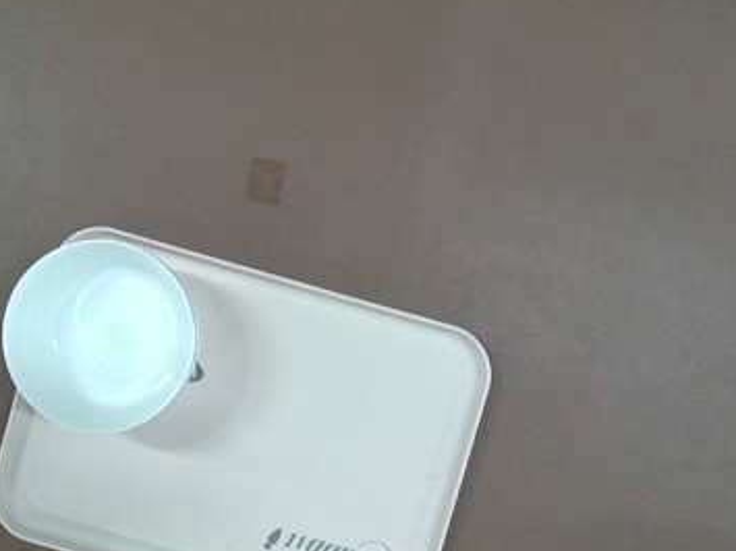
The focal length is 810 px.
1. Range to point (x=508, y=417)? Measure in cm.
It's about 54.9 centimeters away.
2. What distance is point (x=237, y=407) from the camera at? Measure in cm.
It's roughly 54.0 centimeters from the lens.
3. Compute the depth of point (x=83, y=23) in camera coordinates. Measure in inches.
About 21.9 inches.
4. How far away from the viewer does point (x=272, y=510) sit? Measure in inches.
Estimated at 21.1 inches.
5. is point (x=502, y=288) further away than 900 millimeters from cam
no
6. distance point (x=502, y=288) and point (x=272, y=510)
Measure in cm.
It's about 21.8 centimeters.
